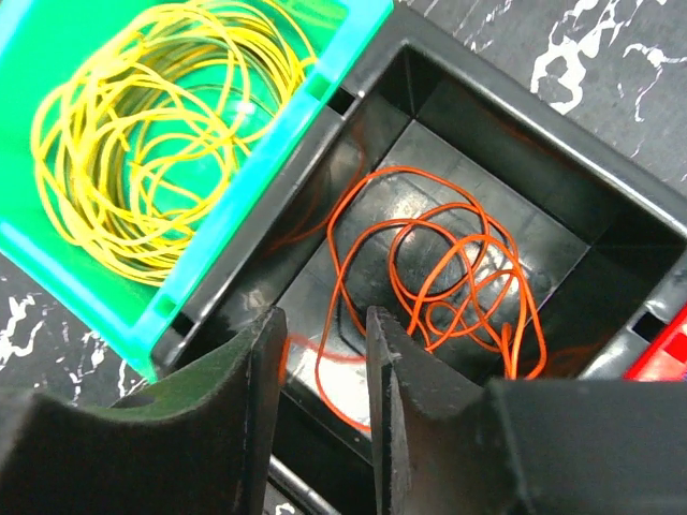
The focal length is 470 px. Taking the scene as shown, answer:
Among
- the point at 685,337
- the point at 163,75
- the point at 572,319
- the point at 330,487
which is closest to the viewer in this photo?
the point at 685,337

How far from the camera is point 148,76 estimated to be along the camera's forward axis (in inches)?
7.86

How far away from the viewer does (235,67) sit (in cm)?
22.4

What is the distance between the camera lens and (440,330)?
21.4 centimetres

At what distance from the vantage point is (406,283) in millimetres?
217

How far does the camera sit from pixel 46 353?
10.21 inches

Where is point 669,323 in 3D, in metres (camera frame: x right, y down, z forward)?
(0.092, 0.019, 0.129)

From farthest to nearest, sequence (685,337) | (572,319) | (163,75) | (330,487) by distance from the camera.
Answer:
1. (163,75)
2. (330,487)
3. (572,319)
4. (685,337)

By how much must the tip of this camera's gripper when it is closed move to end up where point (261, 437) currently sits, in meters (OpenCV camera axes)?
(-0.014, 0.027, -0.031)

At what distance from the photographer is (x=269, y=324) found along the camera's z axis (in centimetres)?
13.0

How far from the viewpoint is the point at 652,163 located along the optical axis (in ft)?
0.657

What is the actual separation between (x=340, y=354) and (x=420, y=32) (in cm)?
14.4

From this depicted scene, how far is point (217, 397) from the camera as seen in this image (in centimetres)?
7.9

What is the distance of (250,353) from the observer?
0.106 m

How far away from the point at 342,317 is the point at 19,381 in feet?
0.634

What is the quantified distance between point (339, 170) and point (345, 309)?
0.077m

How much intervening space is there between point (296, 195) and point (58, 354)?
194 mm

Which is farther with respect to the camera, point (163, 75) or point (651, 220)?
point (163, 75)

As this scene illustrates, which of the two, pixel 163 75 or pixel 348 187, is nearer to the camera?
pixel 348 187

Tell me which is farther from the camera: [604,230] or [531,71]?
[531,71]

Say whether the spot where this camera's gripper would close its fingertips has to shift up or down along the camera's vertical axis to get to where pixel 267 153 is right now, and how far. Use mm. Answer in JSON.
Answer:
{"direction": "up", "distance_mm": 52}

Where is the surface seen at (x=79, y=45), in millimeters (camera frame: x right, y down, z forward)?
(-108, -87, 191)

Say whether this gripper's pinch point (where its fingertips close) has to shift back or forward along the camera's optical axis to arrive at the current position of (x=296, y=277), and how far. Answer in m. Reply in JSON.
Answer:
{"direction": "forward", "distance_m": 0.077}

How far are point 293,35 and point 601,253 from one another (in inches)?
6.38

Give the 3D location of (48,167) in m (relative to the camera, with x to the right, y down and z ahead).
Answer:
(-0.133, -0.041, 0.210)

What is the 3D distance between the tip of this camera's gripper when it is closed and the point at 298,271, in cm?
7.7

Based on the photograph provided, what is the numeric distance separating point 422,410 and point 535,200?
160 millimetres
